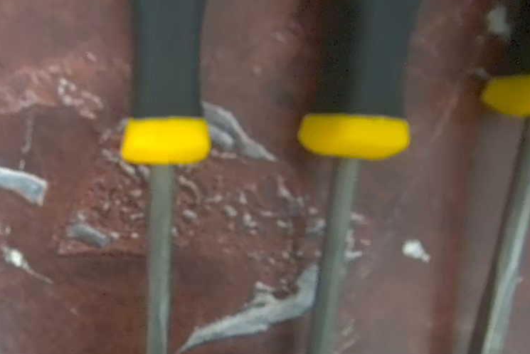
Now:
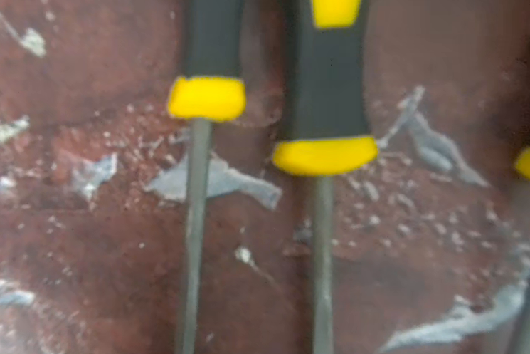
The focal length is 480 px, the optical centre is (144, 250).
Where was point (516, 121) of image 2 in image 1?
[296, 85]
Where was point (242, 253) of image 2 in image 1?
[13, 256]
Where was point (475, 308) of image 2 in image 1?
[278, 294]
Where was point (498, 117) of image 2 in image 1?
[276, 83]
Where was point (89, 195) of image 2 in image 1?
out of view
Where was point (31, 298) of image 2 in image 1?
out of view
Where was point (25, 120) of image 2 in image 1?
out of view
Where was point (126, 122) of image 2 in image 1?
out of view
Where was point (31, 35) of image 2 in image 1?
out of view
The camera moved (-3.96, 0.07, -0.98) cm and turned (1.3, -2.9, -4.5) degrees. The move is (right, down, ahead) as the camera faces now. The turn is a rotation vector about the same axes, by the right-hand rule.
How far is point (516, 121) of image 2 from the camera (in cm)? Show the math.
Match in image 1: (296, 85)
Lens distortion: small, but non-square pixels can throw off triangulation
Depth ≈ 9.4 cm
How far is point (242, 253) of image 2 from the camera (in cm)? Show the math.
Match in image 1: (13, 256)
Lens distortion: small
Without the rotation = (13, 256) rotated by (-1.3, 2.9, 4.5) degrees = (38, 258)
Disparity in x = 38 - 242 = -204 px
Pixels from centre = 38 - 144 = -106 px
Depth = (focal length · move right - pixels from centre · move ahead) / disparity = (480 · (-3.96) - (-106) · (-0.98)) / (-204) = (-1900.8 - 103.88) / (-204) = -2004.68 / (-204) = 9.8 cm
